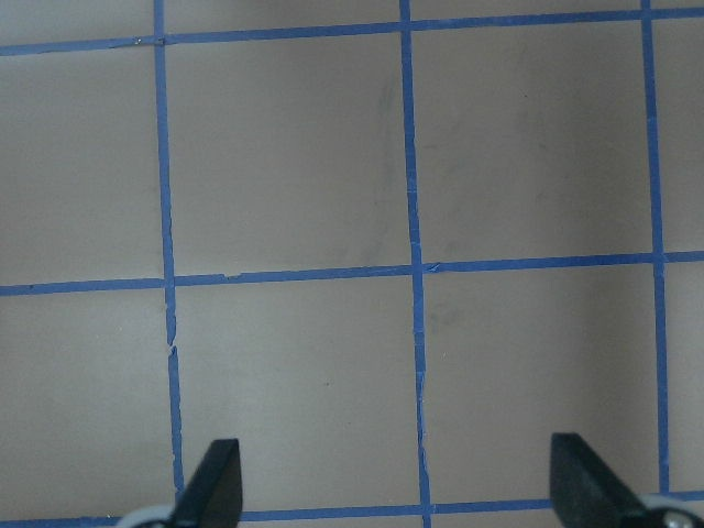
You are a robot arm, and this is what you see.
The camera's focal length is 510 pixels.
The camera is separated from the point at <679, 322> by 0.50 m.
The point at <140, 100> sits 0.50 m from the camera.
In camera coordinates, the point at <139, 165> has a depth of 0.50 m.
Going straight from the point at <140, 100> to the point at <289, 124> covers 0.15 m.
